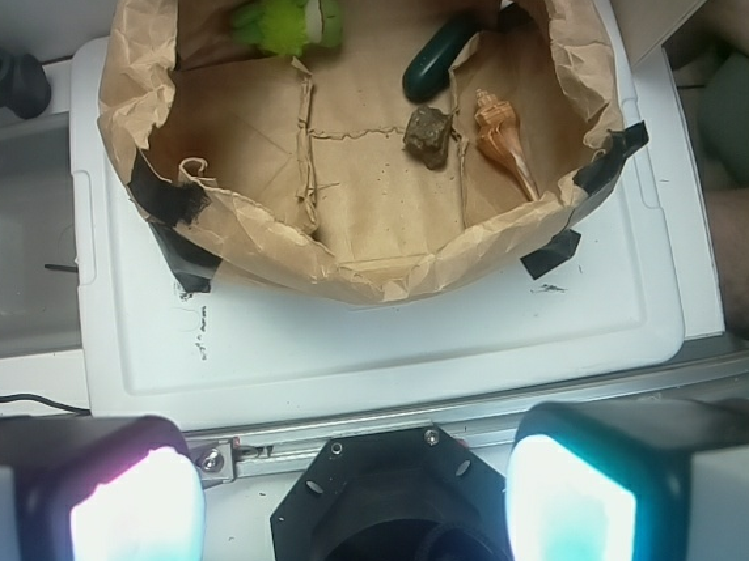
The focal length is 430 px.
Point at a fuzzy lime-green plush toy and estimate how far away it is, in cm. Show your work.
Pixel: (287, 18)
Endpoints: (231, 21), (342, 21)
Span in the image = 342 - 231 = 111 px
True span ≈ 7.2 cm
Depth = focal length · true span / span in the image = 430 · 7.2 / 111 = 27.9 cm
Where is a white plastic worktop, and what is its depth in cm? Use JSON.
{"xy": [372, 331], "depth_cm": 29.0}
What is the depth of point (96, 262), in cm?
30.3
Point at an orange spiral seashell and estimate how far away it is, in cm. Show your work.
Pixel: (503, 140)
Endpoints: (481, 152), (520, 142)
Span in the image = √((520 - 481)² + (152 - 142)²) = 40 px
True span ≈ 2.6 cm
Depth = focal length · true span / span in the image = 430 · 2.6 / 40 = 27.9 cm
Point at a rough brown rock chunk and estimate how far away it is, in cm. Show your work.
Pixel: (428, 135)
Endpoints: (422, 162), (432, 107)
Span in the image = √((432 - 422)² + (162 - 107)²) = 56 px
True span ≈ 3.6 cm
Depth = focal length · true span / span in the image = 430 · 3.6 / 56 = 27.6 cm
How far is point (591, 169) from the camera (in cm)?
16.8
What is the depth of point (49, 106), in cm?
32.4
